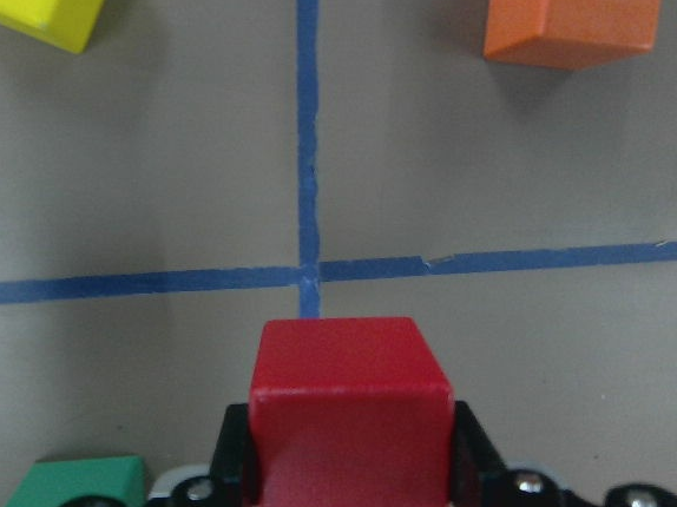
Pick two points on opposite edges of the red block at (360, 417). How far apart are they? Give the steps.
Real span ~ 5.0 cm
Edge pixels: (250, 417), (452, 417)
Span in pixels = 452 - 250 = 202 px
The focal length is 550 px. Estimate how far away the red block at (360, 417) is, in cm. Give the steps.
Distance from the camera = focal length * real span / span in pixels = 550 * 5.0 / 202 = 13.6 cm
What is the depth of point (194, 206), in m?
0.245
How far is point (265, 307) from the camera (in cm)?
25.5
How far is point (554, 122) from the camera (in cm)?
26.2
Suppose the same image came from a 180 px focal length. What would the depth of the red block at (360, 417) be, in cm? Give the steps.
Distance from the camera = focal length * real span / span in pixels = 180 * 5.0 / 202 = 4.5 cm
